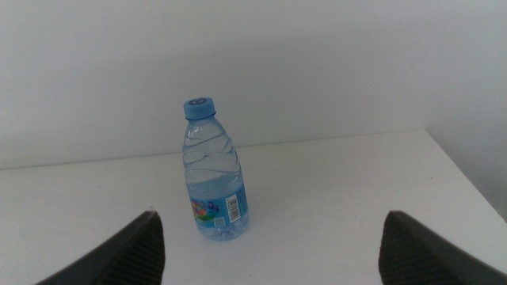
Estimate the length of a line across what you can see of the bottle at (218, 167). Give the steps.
Real size ≈ 6.1 cm
Endpoints: (185, 173), (239, 164)
Size in pixels = sqrt((239 - 185)^2 + (173 - 164)^2) = 55 px
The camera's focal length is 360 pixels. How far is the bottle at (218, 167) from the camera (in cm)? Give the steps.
Depth = focal length * real size / size in pixels = 360 * 6.1 / 55 = 39.9 cm
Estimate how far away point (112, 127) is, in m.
0.679
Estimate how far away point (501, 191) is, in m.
0.657
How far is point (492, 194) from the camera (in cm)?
66.1
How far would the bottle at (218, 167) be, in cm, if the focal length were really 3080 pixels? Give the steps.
Depth = focal length * real size / size in pixels = 3080 * 6.1 / 55 = 341.6 cm
